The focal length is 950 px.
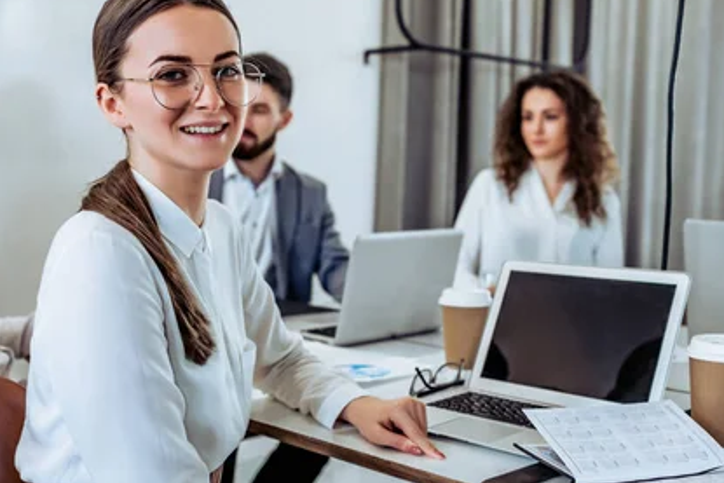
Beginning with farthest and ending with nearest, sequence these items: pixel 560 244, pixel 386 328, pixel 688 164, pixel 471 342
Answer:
pixel 688 164 → pixel 560 244 → pixel 386 328 → pixel 471 342

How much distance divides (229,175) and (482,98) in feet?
4.24

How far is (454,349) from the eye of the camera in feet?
5.56

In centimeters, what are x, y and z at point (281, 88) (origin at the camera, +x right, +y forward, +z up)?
(-25, 297, 48)

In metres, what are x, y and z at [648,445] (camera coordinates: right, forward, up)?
(0.35, 1.13, -0.25)

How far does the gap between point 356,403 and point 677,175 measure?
7.59 ft

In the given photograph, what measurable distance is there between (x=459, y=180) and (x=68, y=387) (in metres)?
3.04

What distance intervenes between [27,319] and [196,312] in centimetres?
91

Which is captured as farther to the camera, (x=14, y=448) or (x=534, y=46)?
(x=534, y=46)

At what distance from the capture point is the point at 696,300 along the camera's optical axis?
5.86 ft

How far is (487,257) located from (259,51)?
115cm

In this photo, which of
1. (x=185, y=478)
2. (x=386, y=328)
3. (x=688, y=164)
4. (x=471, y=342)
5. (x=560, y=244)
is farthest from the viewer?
(x=688, y=164)

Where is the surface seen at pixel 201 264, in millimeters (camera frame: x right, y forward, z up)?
(-212, 1262, -30)

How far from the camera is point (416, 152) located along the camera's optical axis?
388 cm

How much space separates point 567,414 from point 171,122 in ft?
2.08

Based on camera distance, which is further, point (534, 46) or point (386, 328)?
point (534, 46)

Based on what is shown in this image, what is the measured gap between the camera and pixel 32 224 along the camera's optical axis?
9.30ft

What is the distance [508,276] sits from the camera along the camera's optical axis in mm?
1584

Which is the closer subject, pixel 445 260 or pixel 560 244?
pixel 445 260

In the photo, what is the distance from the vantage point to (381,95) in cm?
383

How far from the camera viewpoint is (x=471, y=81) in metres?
3.86

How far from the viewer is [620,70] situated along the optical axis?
3700mm

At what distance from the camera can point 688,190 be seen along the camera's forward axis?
10.8 feet
